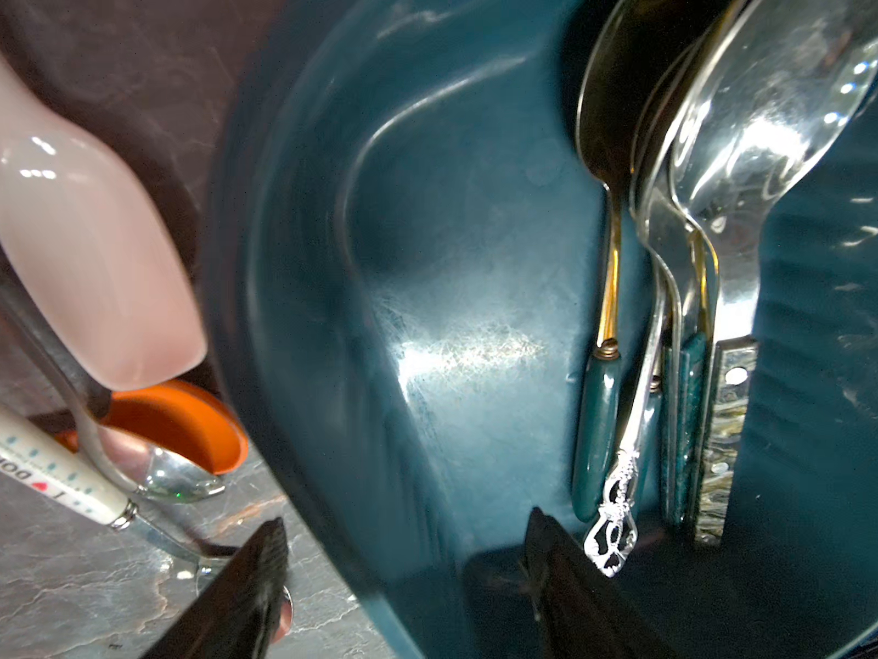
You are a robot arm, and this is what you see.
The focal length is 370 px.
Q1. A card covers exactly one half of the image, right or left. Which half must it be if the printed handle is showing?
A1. right

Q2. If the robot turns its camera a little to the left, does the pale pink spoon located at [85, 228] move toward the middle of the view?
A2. yes

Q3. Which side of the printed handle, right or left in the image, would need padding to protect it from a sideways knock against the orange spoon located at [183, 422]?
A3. right

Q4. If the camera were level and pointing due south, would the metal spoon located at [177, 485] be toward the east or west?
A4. east

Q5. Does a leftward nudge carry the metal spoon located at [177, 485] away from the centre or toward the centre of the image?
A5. away from the centre

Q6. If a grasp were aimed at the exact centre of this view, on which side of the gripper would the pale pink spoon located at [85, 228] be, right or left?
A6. left

